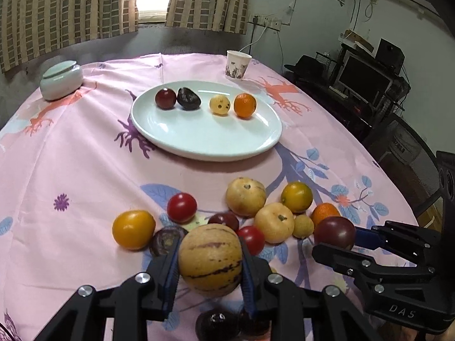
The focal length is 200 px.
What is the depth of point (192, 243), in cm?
9.6
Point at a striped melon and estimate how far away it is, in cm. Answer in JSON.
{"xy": [209, 260], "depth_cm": 8.8}
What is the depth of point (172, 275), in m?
0.09
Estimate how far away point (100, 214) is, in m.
0.20
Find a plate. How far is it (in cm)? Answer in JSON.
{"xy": [208, 139], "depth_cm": 29.0}
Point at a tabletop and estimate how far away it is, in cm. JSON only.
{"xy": [49, 187], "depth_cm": 20.3}
